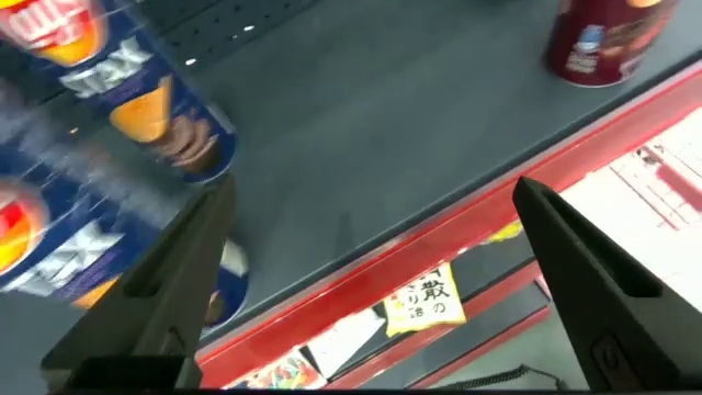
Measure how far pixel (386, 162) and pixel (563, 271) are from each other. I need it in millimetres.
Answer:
189 millimetres
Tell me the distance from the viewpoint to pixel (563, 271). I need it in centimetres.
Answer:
9.9 centimetres
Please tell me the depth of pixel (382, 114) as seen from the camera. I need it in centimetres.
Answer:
30.3 centimetres
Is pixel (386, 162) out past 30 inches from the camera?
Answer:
no
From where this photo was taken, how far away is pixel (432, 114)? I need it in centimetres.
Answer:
28.8 centimetres
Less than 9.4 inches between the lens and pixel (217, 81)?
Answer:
no
